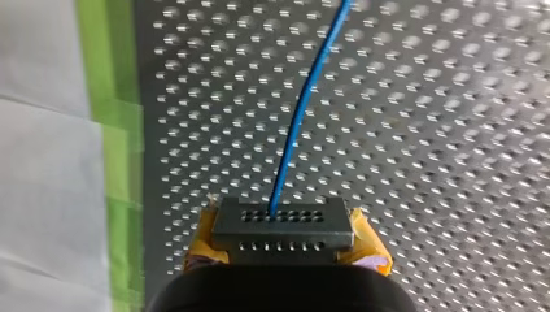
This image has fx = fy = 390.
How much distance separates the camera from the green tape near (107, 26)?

Approximately 31.7 centimeters.

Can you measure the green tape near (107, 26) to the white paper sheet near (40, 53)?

Approximately 7.6 centimeters.

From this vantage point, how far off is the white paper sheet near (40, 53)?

Approximately 34.4 centimeters.

